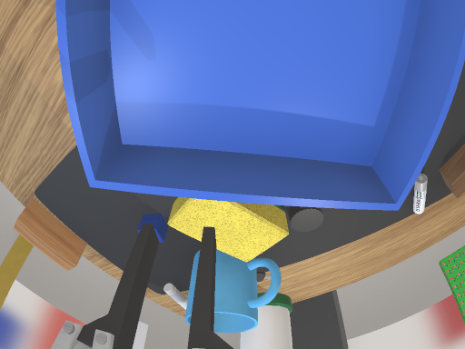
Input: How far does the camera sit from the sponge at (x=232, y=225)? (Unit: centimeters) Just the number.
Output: 18.6
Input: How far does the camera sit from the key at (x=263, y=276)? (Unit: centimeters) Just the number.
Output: 29.4
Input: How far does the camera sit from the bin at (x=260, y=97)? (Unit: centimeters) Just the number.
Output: 15.6
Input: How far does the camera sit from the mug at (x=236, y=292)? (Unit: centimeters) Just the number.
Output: 21.3
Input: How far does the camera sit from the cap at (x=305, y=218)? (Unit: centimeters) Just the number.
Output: 21.0
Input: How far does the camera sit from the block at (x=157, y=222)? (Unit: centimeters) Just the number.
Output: 22.0
